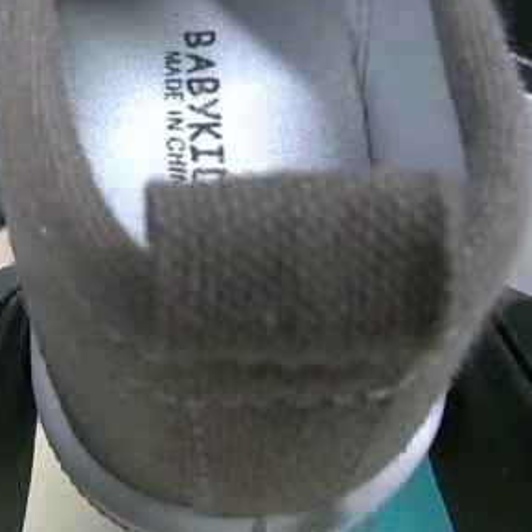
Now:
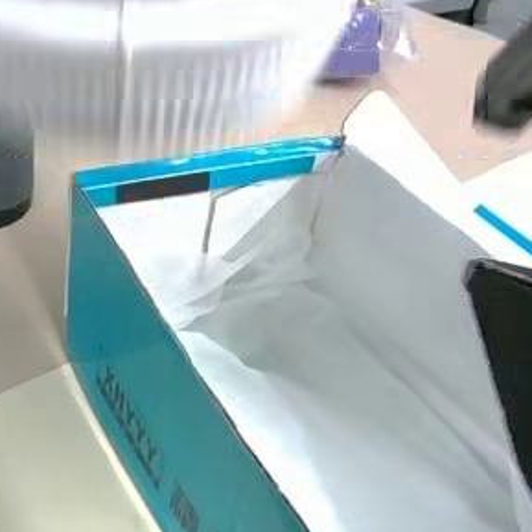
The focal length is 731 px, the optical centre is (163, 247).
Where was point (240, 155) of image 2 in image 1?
hidden
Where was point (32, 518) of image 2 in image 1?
hidden
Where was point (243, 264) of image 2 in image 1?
hidden
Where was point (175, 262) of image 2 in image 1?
hidden
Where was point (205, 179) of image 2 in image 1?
hidden
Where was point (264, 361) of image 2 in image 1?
hidden
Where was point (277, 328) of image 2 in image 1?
hidden
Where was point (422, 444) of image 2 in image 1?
out of view
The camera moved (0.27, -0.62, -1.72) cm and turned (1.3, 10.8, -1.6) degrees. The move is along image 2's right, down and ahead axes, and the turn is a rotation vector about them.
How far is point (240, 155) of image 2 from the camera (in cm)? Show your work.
In image 1: hidden, so can't triangulate
Depth: about 30.8 cm
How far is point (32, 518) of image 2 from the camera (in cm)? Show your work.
In image 1: hidden, so can't triangulate
Depth: about 25.6 cm
